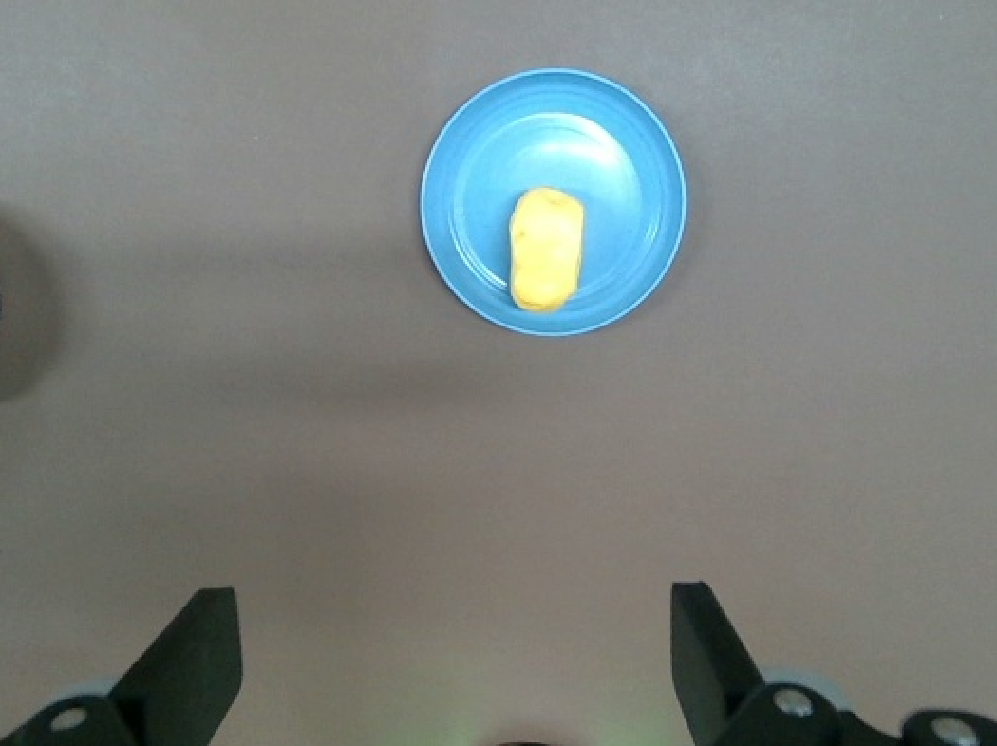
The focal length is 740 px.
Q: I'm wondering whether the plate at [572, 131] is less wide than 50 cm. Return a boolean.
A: True
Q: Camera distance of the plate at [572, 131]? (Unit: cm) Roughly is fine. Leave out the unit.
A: 55
